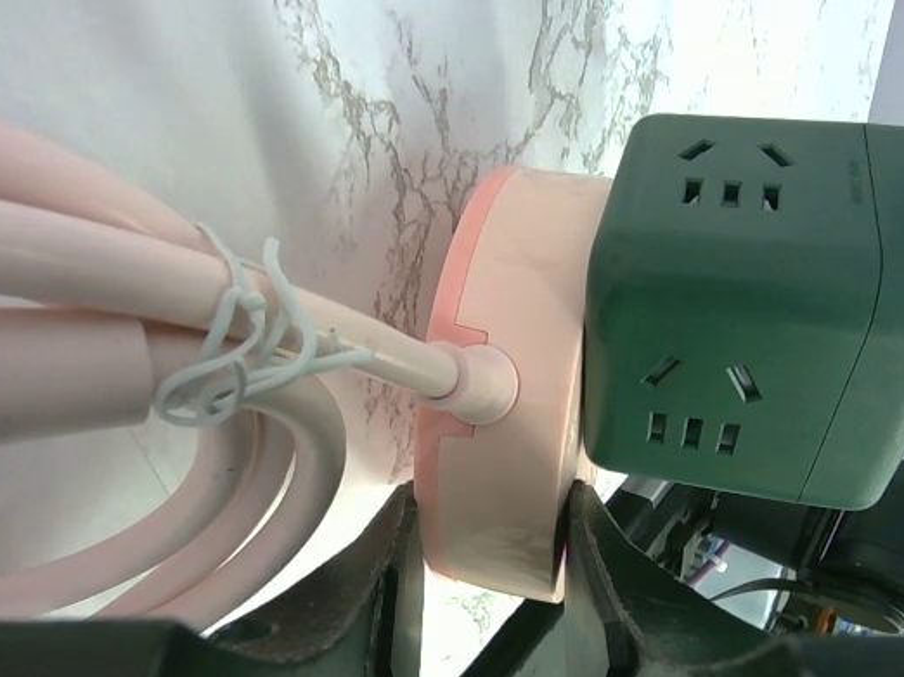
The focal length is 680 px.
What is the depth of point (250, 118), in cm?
11.9
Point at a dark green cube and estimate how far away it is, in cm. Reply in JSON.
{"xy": [754, 312], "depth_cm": 10.3}
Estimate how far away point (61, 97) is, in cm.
9.6
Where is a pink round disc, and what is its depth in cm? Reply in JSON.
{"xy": [503, 433], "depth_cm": 12.1}
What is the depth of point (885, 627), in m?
0.340
